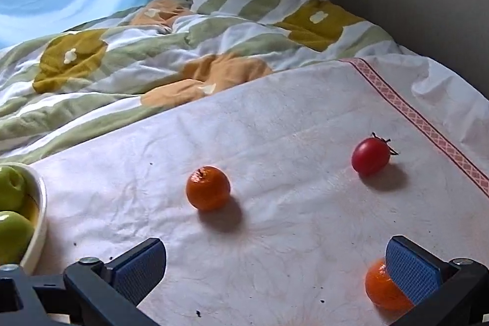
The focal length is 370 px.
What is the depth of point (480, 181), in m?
0.298
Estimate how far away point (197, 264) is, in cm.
26.8
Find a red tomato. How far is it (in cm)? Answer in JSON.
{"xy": [373, 152], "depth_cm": 30.7}
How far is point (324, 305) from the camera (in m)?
0.236
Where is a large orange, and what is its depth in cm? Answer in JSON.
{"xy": [208, 186], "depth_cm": 29.1}
